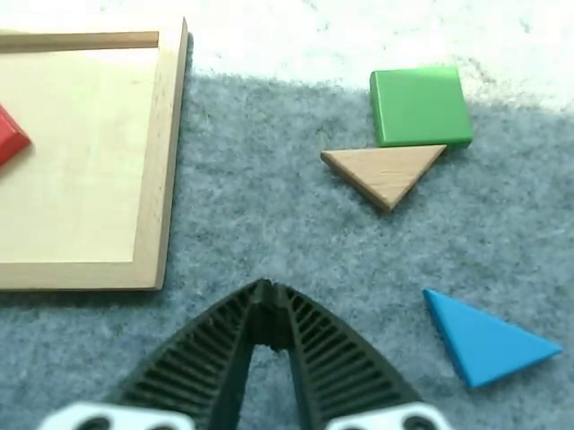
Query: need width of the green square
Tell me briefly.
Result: To grasp the green square, the gripper must open about 3.6 cm.
